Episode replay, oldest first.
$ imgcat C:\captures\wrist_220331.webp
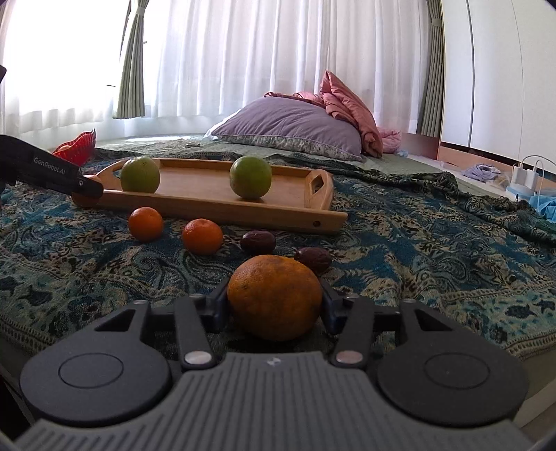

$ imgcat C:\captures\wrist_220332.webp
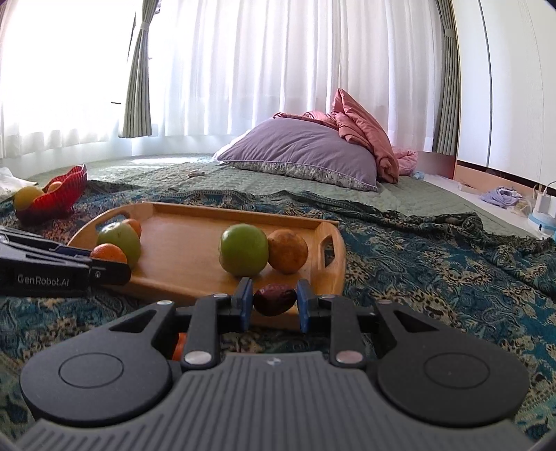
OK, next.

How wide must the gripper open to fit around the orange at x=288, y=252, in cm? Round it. 4
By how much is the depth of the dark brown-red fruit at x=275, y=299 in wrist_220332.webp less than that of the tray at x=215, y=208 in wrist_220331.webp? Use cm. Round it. 16
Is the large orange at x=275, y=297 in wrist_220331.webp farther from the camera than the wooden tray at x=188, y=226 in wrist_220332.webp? No.
